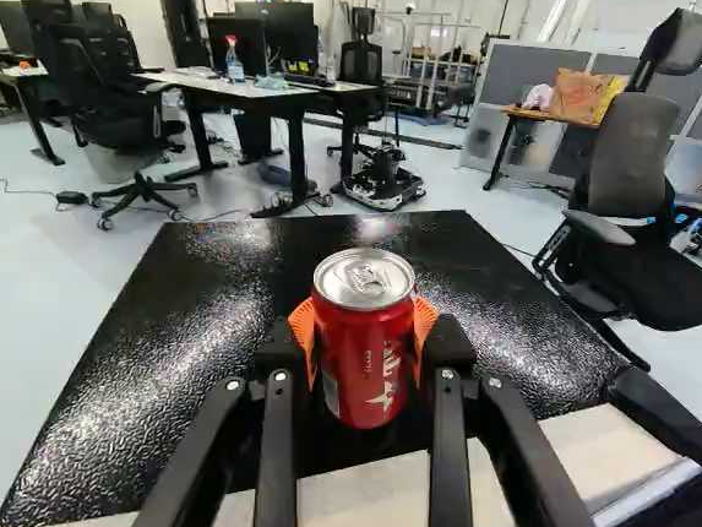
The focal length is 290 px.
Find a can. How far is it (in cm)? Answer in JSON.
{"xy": [362, 291], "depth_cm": 15.8}
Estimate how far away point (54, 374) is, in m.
1.001
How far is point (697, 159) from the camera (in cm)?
231.8
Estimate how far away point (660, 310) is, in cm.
89.5
